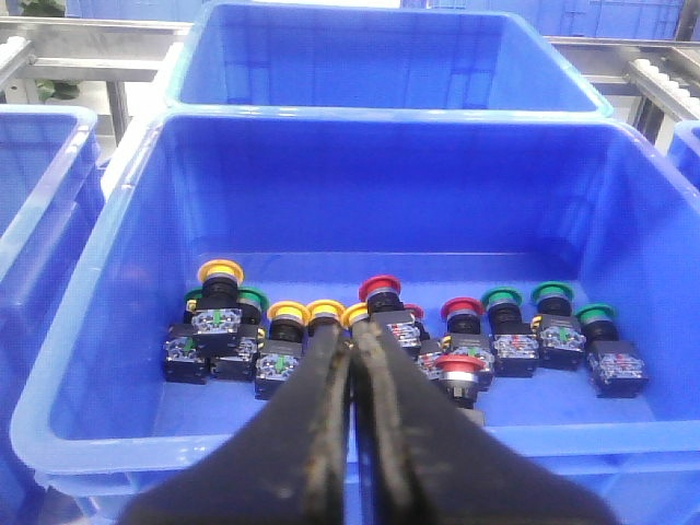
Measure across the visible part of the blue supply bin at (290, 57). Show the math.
Physical size ~ 43.0 cm
Opposite edges: (181, 56), (575, 70)
Apparent size = sqrt((575 - 181)**2 + (70 - 56)**2) = 394 px
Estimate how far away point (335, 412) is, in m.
0.089
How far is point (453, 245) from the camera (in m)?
0.576
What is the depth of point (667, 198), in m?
0.427
